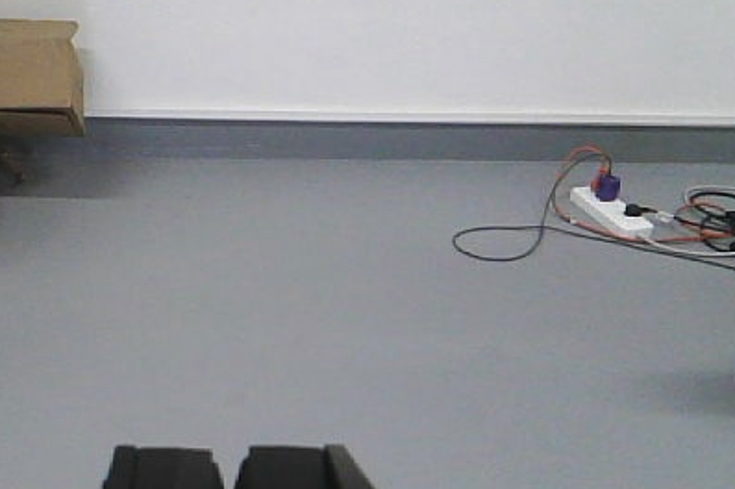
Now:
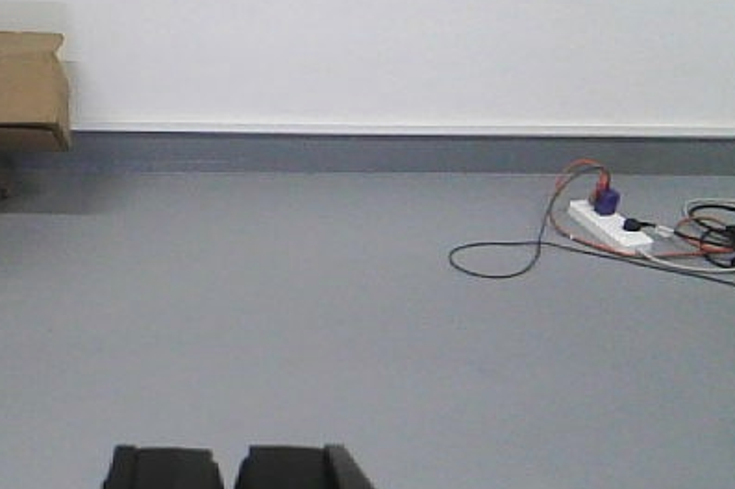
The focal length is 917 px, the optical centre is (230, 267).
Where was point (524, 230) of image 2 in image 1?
[528, 215]
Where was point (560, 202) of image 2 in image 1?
[562, 188]
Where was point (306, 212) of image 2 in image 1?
[314, 197]
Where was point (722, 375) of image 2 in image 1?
[719, 354]
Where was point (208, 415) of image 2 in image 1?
[217, 389]
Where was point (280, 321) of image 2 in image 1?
[288, 301]
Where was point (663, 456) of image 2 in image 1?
[659, 430]
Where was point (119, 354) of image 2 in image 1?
[131, 331]
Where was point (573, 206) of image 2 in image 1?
[575, 192]
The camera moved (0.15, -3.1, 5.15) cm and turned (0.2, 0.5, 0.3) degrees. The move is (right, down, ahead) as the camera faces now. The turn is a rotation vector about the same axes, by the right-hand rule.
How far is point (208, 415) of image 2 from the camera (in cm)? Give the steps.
Match in image 1: (217, 389)
Lens distortion: small
Without the rotation = (217, 389) rotated by (-0.2, -0.5, -0.3) degrees = (210, 392)
Parallax in y = 392 - 415 = -23 px
Pixels from centre = 392 - 267 = 125 px
Depth = (focal length · move down - pixels from centre · move ahead) / parallax = (917 · (-3.1) - 125 · 5.15) / (-23) = (-2842.7 - 643.75) / (-23) = -3486.45 / (-23) = 151.6 cm
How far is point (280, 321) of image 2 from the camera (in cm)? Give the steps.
Match in image 1: (288, 301)
Lens distortion: small
Without the rotation = (288, 301) rotated by (-0.2, -0.5, -0.3) degrees = (280, 304)
Parallax in y = 304 - 321 = -17 px
Pixels from centre = 304 - 267 = 37 px
Depth = (focal length · move down - pixels from centre · move ahead) / parallax = (917 · (-3.1) - 37 · 5.15) / (-17) = (-2842.7 - 190.55) / (-17) = -3033.25 / (-17) = 178.4 cm
